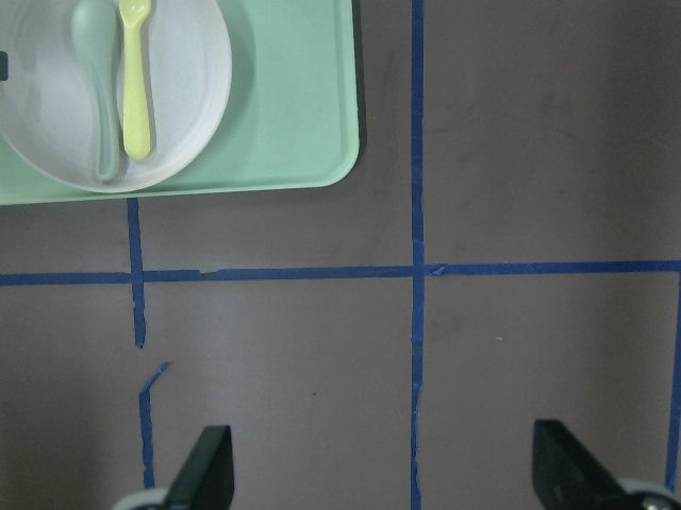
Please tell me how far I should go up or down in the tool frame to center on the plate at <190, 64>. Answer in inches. 7.5 inches up
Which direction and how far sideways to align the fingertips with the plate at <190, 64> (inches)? 5.5 inches to the left
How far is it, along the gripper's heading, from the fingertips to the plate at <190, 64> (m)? ~0.264 meters
